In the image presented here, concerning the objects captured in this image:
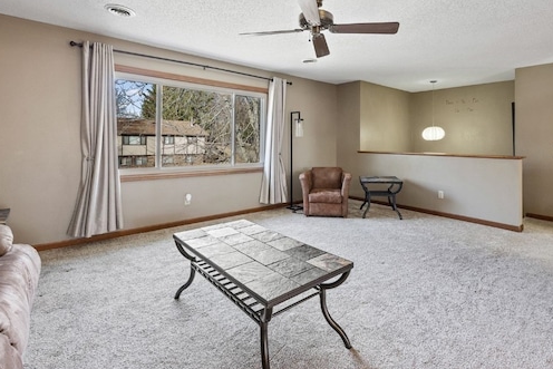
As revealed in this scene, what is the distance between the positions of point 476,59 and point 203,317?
15.7ft

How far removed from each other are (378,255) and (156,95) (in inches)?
139

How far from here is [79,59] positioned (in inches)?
139

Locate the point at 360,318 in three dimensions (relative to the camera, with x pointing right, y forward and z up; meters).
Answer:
(0.58, 2.01, -0.90)

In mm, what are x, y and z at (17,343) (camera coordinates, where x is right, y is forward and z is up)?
(-1099, 1448, -676)

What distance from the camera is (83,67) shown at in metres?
3.51

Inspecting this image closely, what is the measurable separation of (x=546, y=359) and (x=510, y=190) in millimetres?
2956

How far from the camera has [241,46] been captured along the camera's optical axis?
12.4ft

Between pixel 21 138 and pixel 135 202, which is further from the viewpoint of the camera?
pixel 135 202

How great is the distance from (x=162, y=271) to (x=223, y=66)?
3120mm

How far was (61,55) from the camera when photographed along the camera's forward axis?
343 cm

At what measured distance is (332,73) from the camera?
16.8ft

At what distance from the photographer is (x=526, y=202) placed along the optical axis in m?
4.40

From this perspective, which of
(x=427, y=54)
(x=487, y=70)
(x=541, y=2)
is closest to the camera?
(x=541, y=2)

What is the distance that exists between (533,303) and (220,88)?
447cm

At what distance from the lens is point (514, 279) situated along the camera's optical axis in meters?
2.40

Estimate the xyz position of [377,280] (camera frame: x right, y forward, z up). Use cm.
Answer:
(89, 253, -82)

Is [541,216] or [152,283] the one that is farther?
[541,216]

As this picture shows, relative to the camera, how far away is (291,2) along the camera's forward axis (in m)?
2.50

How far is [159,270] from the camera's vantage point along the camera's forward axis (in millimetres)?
2933

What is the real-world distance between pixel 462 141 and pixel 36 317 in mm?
7266

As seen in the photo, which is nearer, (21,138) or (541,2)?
(541,2)

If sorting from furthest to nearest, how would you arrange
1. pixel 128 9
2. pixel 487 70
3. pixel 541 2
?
pixel 487 70 → pixel 128 9 → pixel 541 2
